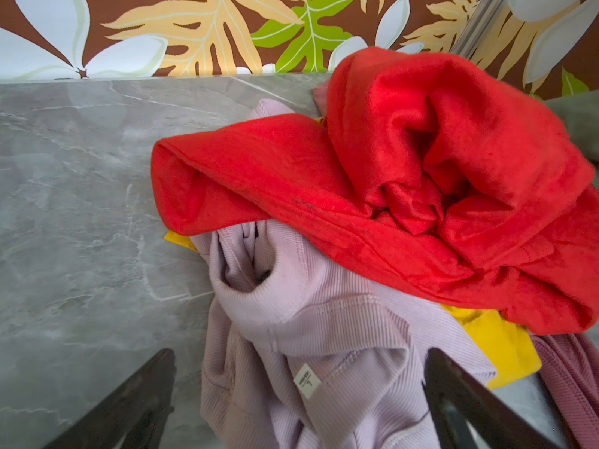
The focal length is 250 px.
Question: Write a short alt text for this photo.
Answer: Pile of colourful clothes on a grey marbled surface

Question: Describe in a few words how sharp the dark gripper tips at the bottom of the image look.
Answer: Blurry and out of focus

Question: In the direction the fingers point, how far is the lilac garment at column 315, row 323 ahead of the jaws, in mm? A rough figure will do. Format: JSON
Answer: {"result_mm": 41}

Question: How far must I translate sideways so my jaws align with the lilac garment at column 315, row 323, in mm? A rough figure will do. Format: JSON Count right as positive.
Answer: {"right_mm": 10}

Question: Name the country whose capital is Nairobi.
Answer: Kenya

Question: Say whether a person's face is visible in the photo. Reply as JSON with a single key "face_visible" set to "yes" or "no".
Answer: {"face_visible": "no"}

